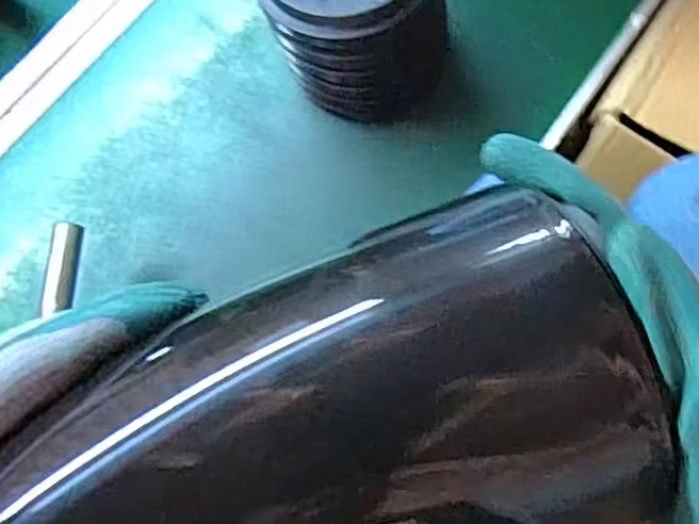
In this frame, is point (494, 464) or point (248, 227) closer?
point (494, 464)

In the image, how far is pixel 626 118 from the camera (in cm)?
52.2

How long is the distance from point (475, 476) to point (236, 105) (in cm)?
41.0

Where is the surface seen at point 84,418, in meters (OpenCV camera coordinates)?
(-0.074, 0.043, 0.232)

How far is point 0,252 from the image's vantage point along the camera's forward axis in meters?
0.58

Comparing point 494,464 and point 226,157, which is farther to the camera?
point 226,157

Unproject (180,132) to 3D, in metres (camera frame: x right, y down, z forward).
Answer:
(-0.127, -0.102, 0.585)

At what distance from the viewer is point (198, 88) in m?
0.59

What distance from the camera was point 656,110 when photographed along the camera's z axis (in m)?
0.52

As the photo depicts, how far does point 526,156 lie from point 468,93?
339mm

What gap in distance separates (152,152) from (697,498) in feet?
1.56

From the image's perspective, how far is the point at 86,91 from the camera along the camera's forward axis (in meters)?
0.60

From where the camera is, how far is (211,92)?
0.59 meters

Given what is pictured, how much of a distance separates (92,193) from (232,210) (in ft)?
0.34

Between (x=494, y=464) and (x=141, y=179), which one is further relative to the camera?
(x=141, y=179)

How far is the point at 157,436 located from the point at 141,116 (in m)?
0.41

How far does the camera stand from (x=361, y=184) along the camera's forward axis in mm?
577

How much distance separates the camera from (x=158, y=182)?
578 mm

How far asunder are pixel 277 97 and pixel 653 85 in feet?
0.96

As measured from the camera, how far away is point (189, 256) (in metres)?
0.57

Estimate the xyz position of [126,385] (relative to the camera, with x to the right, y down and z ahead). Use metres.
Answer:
(-0.064, 0.035, 0.236)
